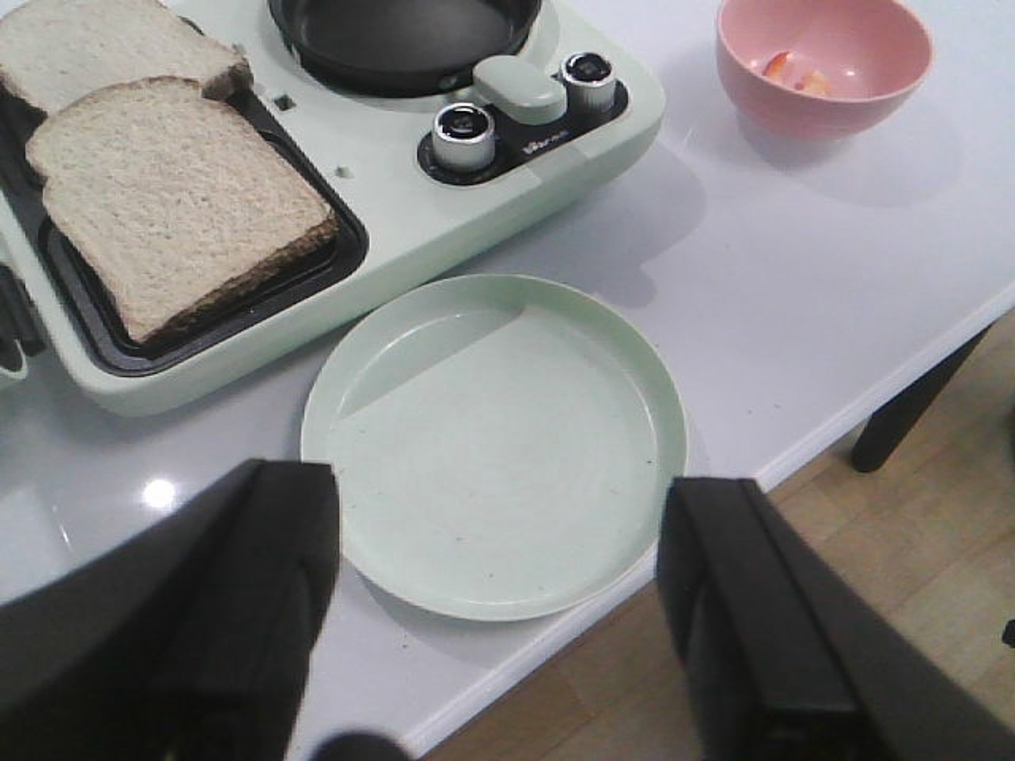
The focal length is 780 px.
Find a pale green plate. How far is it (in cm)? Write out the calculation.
Position in the image: (495, 438)
Edges: (431, 284), (567, 608)
Apparent size = √((567 − 431)² + (608 − 284)²) = 351 px
Physical size ≈ 18.0 cm
Depth = focal length × physical size ÷ apparent size = 780 × 18.0 ÷ 351 = 40.0 cm
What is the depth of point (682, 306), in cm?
44.3
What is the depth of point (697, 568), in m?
0.095
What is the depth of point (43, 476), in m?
0.377
